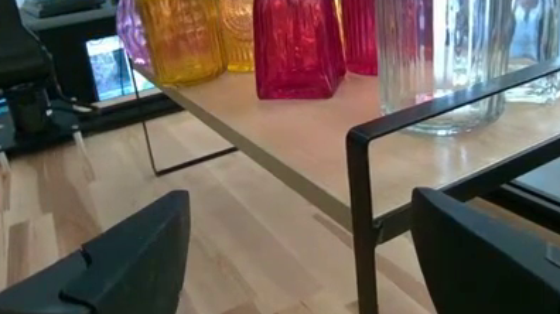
- Viewing this photo on a small screen that starts at the top and scrolls down, which of the red vase located at x=299, y=58 or the yellow vase located at x=176, y=7 comes into view last?
- The red vase
- Starting above the yellow vase located at x=176, y=7, does the gripper need to move right in the image to reach the red vase located at x=299, y=58?
- Yes
- If pixels are streamed from the bottom row upward, does the red vase located at x=299, y=58 arrive after the yellow vase located at x=176, y=7?
- No
- If I crop a thin strip at a time from the left side, which of the red vase located at x=299, y=58 or the yellow vase located at x=176, y=7 stays in the picture longer?
- The red vase
